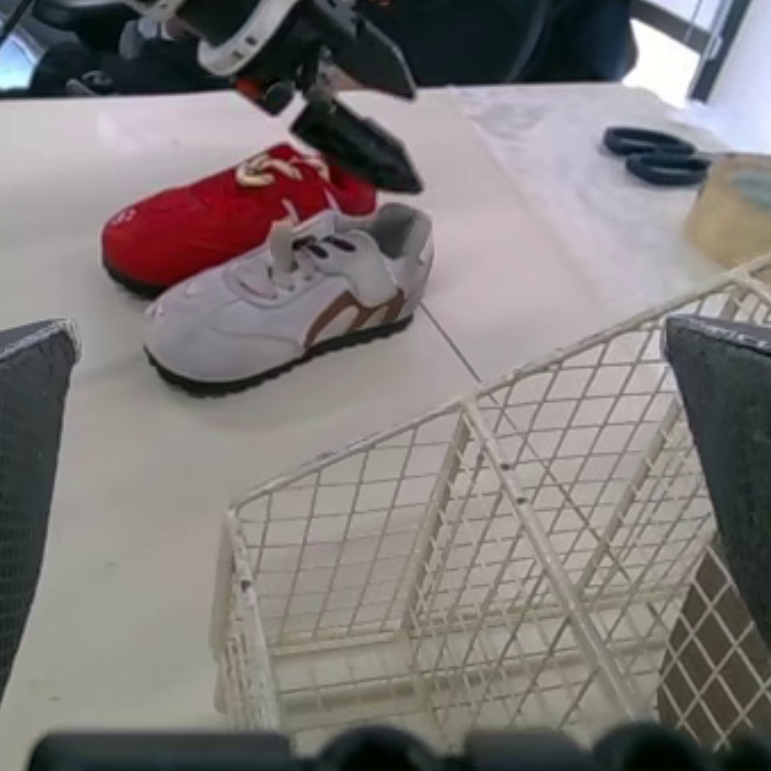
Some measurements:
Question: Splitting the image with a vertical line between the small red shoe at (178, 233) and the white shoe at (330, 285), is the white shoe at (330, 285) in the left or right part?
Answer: right

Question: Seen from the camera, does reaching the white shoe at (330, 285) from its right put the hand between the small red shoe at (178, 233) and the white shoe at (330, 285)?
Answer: no

